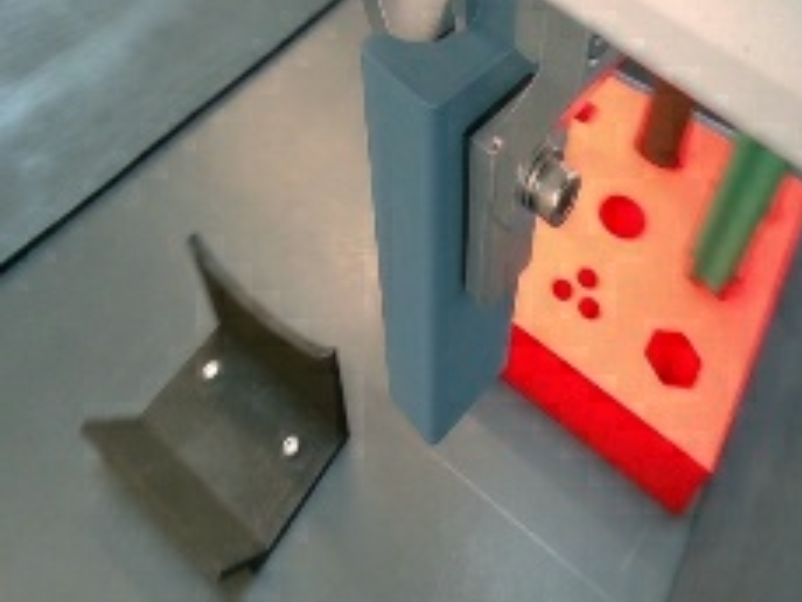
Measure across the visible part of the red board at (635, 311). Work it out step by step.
Physical size ≈ 23.4 cm
Edge pixels: (588, 441), (704, 126)
Size in the image = √((704 - 588)² + (441 - 126)²) = 336 px
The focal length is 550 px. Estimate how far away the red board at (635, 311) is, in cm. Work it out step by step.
Depth = focal length · physical size / size in the image = 550 · 23.4 / 336 = 38.3 cm
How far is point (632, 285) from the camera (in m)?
0.369
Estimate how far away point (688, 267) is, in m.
0.378
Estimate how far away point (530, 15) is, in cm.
10.8
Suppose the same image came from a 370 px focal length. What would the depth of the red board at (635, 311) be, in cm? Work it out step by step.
Depth = focal length · physical size / size in the image = 370 · 23.4 / 336 = 25.8 cm
